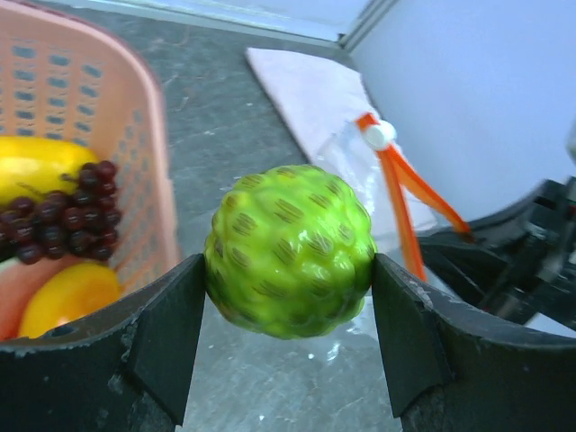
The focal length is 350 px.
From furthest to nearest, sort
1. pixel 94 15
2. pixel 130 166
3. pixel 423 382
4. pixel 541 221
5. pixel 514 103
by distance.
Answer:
1. pixel 514 103
2. pixel 94 15
3. pixel 130 166
4. pixel 541 221
5. pixel 423 382

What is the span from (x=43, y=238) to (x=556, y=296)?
350 millimetres

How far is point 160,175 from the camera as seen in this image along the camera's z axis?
0.820ft

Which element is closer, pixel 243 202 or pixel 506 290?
pixel 243 202

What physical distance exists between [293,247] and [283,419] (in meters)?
0.361

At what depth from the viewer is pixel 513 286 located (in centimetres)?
22.6

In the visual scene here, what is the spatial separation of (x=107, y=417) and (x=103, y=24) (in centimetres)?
56.1

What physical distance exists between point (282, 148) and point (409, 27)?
0.451 meters

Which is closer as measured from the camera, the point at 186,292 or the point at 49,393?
the point at 49,393

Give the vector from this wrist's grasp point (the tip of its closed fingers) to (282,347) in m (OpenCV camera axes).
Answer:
(-0.012, 0.145, 0.286)

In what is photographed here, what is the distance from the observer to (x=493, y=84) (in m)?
0.676

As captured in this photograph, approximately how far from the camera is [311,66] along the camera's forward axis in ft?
2.240

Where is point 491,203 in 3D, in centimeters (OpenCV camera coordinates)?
(41.0, -2.4, 72.0)

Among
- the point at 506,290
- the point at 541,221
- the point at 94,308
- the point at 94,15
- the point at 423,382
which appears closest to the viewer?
the point at 423,382

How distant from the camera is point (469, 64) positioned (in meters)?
0.699

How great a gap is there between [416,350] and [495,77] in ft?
2.442

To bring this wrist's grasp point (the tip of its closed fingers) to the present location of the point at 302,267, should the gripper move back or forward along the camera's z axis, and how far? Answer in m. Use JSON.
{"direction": "back", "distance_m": 0.033}

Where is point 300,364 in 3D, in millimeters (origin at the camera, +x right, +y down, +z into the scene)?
(8, 187, 441)

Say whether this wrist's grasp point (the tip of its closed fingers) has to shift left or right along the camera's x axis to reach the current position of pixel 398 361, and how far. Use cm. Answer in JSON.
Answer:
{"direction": "right", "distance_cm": 3.5}

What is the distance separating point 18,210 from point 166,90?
283mm

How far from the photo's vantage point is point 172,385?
0.335 ft

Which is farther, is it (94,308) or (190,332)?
(94,308)

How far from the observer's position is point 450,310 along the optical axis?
0.085 m

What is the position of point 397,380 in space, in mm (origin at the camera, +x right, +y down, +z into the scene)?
(33, 52, 110)

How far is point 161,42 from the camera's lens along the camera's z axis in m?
0.527

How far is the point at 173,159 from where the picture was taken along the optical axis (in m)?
0.457

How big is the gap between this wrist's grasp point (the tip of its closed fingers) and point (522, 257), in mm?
153
